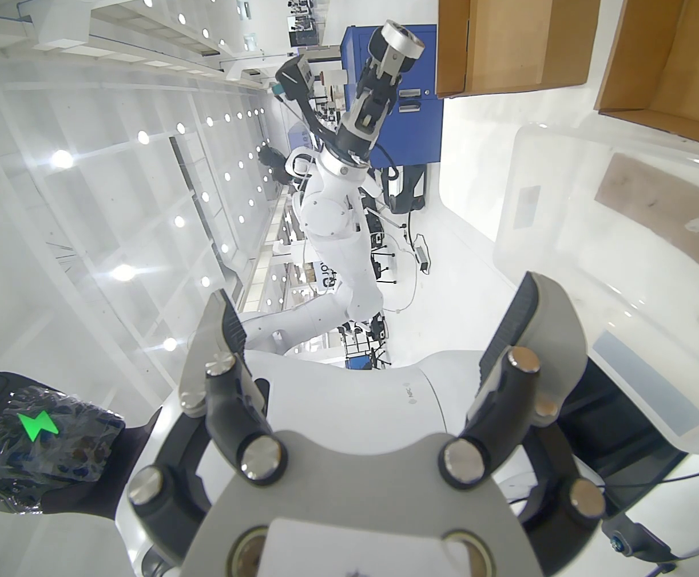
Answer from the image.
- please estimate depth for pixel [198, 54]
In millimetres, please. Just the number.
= 4838
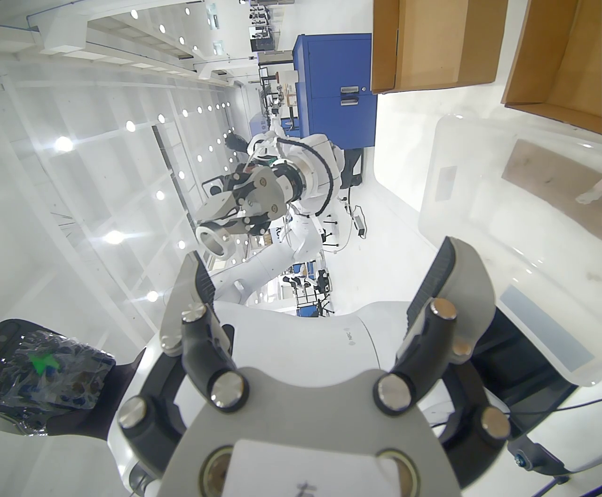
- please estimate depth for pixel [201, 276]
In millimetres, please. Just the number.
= 97
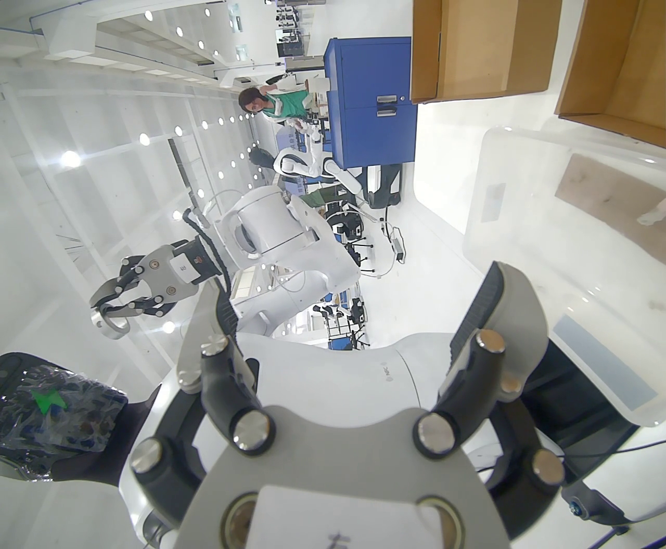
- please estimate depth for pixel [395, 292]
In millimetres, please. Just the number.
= 2883
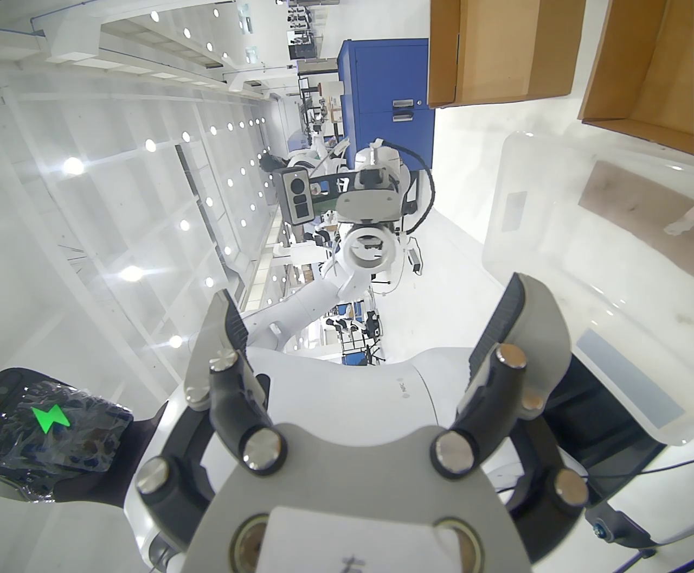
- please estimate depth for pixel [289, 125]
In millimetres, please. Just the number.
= 6049
